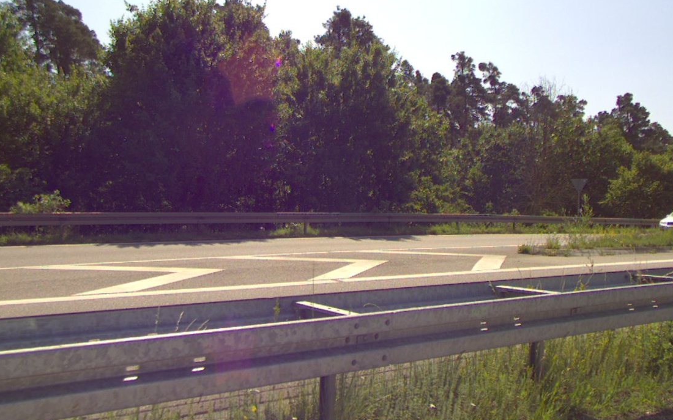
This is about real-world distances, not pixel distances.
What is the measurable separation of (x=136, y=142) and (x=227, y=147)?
15.6 ft

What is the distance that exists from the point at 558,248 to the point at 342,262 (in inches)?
275

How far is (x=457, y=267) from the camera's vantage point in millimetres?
11761

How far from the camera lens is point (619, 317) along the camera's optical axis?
4.90m

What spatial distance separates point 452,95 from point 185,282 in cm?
6450

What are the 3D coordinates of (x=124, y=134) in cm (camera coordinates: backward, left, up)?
(-2192, 802, 274)

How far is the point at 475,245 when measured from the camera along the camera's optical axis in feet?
55.6

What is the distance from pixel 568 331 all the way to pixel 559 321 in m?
0.27

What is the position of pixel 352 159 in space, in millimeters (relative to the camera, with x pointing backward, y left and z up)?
(-25767, -613, 2069)

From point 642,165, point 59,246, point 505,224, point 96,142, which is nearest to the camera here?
point 59,246

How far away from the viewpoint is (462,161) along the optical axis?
194 ft

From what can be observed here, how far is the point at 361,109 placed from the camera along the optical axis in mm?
25083

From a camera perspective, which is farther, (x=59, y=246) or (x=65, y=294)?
(x=59, y=246)

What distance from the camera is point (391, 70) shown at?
25.5m

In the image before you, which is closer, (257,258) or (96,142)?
(257,258)

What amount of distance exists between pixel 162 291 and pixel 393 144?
19935 millimetres

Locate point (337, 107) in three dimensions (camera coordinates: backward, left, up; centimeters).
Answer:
(-2391, 1, 392)

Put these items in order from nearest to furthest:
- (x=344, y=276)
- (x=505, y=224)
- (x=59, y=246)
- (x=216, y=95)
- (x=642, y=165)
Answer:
(x=344, y=276) < (x=59, y=246) < (x=216, y=95) < (x=505, y=224) < (x=642, y=165)

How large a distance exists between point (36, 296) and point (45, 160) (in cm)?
1302

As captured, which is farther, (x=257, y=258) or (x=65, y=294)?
(x=257, y=258)

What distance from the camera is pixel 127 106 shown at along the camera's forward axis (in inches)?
793

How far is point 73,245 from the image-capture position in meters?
13.2

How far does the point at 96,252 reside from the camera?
38.5 ft
